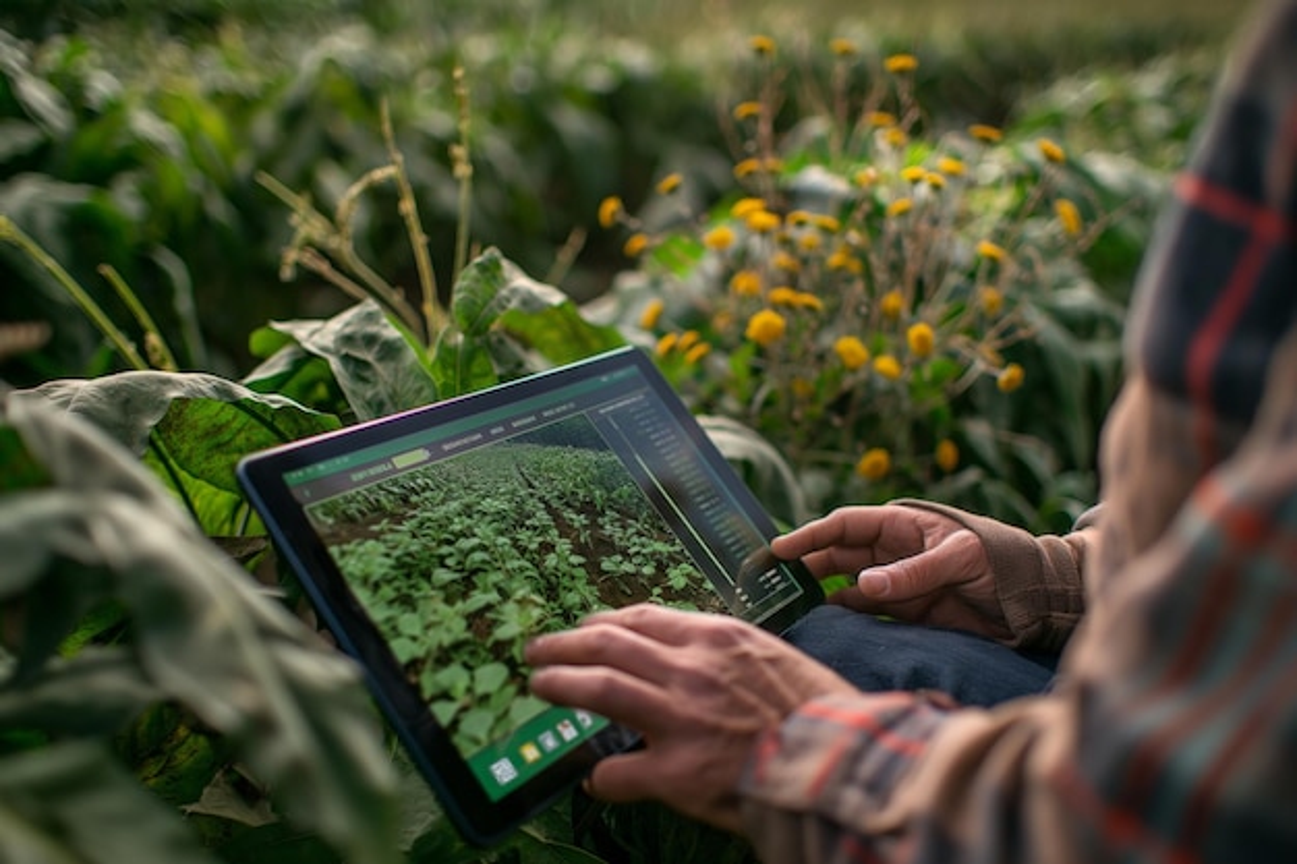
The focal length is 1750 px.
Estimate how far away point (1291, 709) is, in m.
0.624
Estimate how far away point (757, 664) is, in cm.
83.4
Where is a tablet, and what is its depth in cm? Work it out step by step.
Pixel: (512, 560)
Opposite edges: (322, 622), (744, 485)
Span in pixels = √((744 − 322)² + (622 − 485)²) = 444 px
Actual span ≈ 23.5 cm
Depth = focal length × actual span / span in pixels = 1750 × 23.5 / 444 = 92.6 cm
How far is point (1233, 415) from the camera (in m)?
0.671
